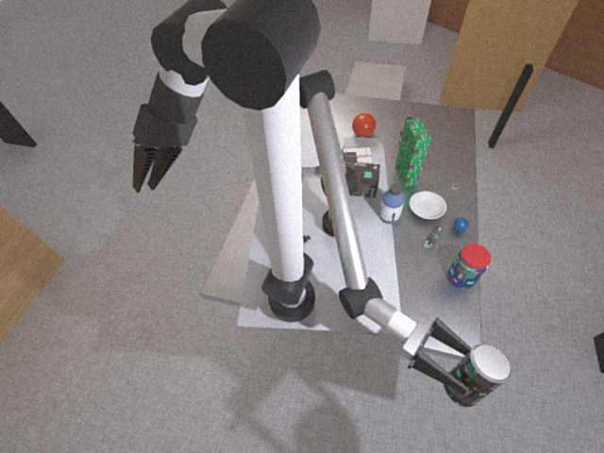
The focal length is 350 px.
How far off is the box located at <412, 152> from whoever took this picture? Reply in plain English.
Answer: That's 933 millimetres.
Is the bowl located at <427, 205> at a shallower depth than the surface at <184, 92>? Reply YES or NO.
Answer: NO.
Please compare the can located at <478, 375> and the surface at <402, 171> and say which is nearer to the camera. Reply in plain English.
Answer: It looks like the can located at <478, 375> is nearer.
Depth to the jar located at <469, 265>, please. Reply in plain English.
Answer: About 766 millimetres from the camera.
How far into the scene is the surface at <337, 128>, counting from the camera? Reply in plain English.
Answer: 1181 millimetres, roughly.
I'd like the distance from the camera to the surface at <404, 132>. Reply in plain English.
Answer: I'd estimate 972 millimetres.
